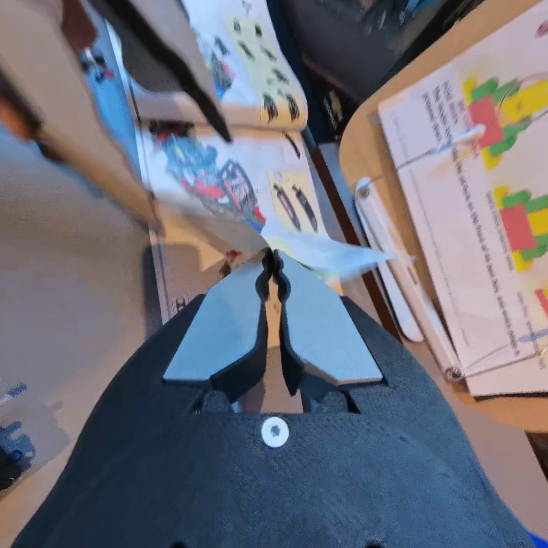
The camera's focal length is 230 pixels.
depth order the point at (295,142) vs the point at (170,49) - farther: The point at (295,142)
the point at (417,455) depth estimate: 47 mm
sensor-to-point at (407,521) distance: 39 mm
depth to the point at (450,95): 186 mm
